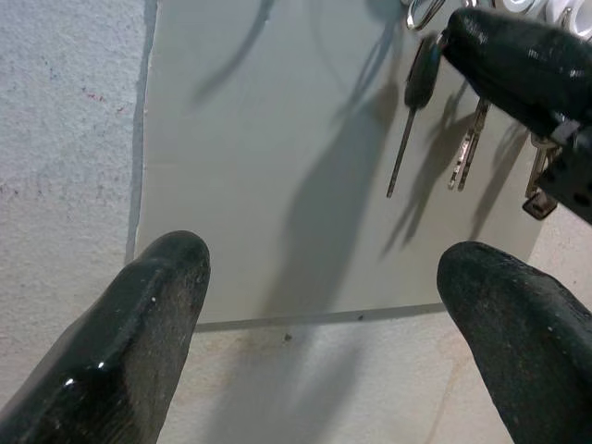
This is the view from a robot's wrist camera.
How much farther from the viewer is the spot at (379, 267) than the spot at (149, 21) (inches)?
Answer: 3.8
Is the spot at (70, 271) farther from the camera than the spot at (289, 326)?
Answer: Nope.
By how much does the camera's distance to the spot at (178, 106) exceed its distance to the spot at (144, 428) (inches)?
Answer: 3.6
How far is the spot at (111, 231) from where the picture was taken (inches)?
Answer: 6.6
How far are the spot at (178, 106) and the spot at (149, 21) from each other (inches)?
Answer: 1.3
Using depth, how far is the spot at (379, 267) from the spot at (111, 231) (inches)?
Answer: 6.1
